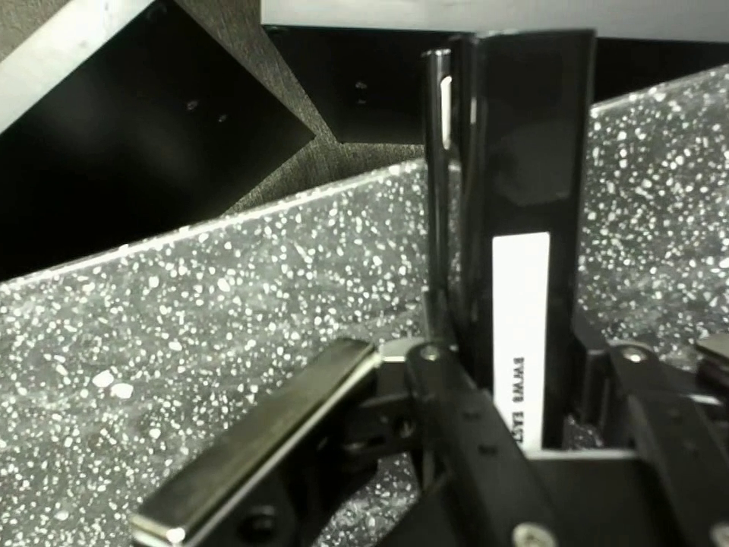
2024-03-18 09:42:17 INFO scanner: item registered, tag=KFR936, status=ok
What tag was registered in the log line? KFR936
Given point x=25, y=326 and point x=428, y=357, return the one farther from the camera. Point x=25, y=326 is the more distant one.
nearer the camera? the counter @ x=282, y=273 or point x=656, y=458 Point x=656, y=458 sits closer.
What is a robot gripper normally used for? It is used to grasp, hold and move objects.
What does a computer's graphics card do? It processes and produces the images shown on the screen.
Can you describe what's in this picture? A gripper is around a shiny black object with a white label, above a grey speckled surface, with dark panels on the floor beyond.
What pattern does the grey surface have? White speckles
